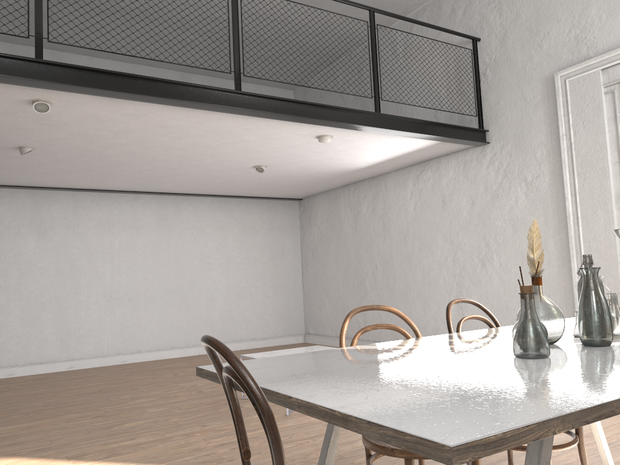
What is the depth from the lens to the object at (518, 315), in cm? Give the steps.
Edges: (519, 266), (546, 332)
Actual size parallel to the image plane ≈ 22.8 cm
Size in pixels = √((546 − 519)² + (332 − 266)²) = 71 px
Focal length ≈ 540 px
Depth = focal length × actual size ÷ size in pixels = 540 × 22.8 ÷ 71 = 173.4 cm
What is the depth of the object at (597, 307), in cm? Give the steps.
Edges: (590, 267), (597, 346)
Actual size parallel to the image plane ≈ 26.3 cm
Size in pixels = √((597 − 590)² + (346 − 267)²) = 79 px
Depth = focal length × actual size ÷ size in pixels = 540 × 26.3 ÷ 79 = 179.8 cm
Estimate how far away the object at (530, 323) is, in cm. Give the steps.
Edges: (530, 285), (530, 358)
Actual size parallel to the image plane ≈ 21.9 cm
Size in pixels = 358 − 285 = 73 px
Depth = focal length × actual size ÷ size in pixels = 540 × 21.9 ÷ 73 = 162.0 cm
